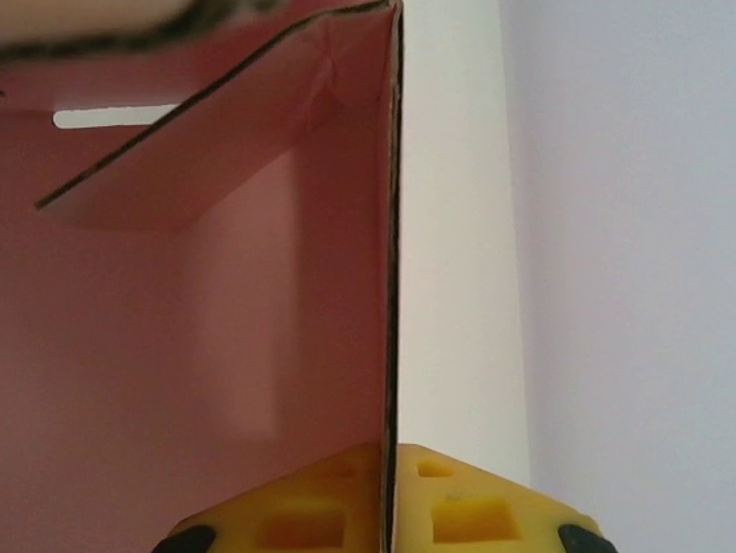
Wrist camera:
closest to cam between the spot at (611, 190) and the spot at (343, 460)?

spot at (343, 460)

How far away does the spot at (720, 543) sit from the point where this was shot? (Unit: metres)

0.489

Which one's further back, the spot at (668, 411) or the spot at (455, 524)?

spot at (668, 411)

